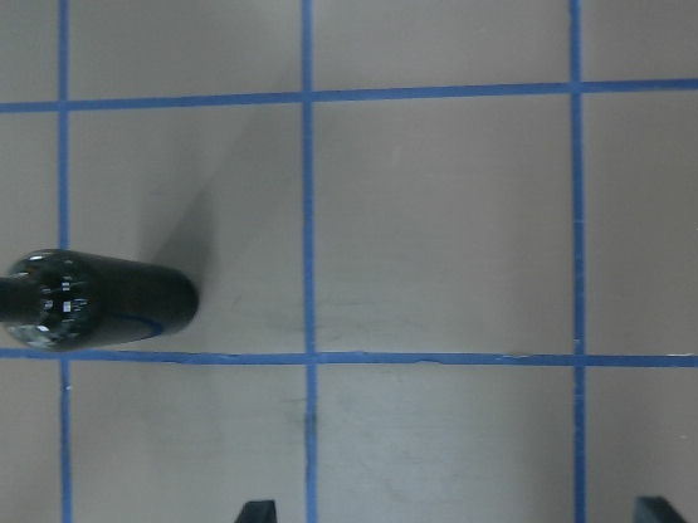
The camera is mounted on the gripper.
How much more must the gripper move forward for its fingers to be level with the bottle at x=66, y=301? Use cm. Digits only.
22

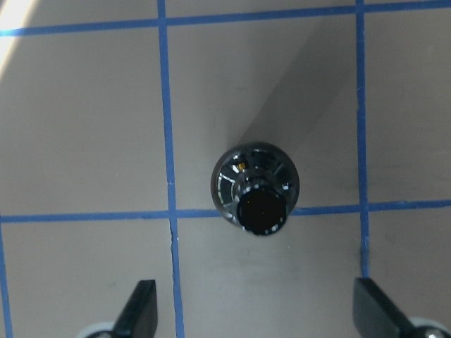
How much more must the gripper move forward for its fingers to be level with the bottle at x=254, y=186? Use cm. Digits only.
6

